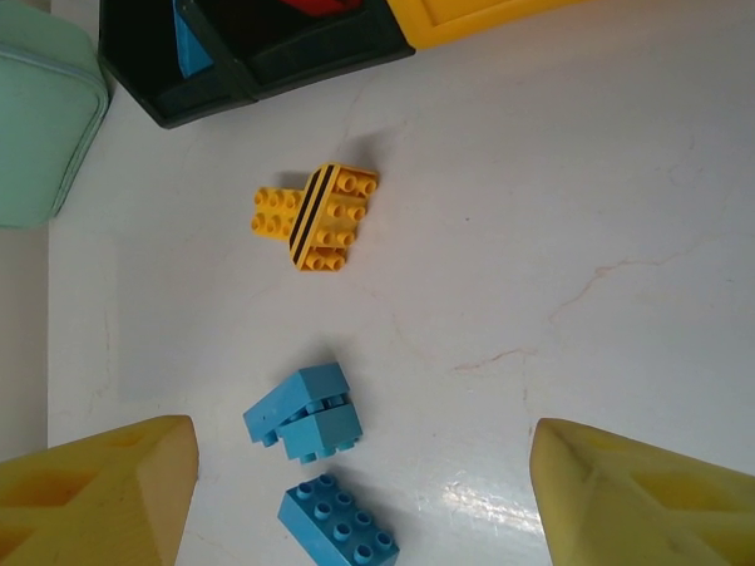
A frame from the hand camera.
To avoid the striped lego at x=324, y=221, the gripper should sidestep right.
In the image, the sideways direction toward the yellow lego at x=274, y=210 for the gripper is left.
